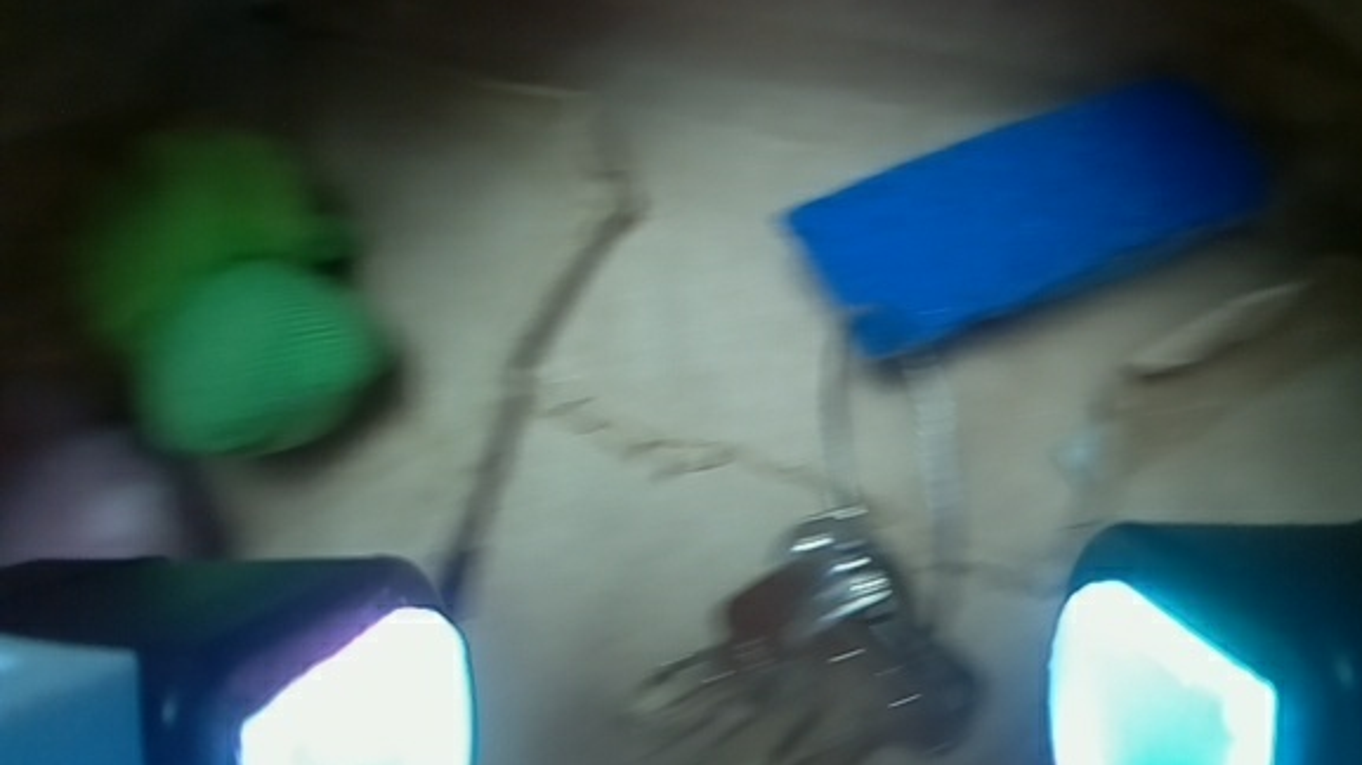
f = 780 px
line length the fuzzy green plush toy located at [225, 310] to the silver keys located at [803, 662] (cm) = 11.1
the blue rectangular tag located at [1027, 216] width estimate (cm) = 2.8
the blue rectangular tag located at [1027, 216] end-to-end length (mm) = 70
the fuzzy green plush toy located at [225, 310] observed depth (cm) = 12.4
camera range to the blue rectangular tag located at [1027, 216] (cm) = 12.0
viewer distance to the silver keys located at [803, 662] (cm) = 12.8
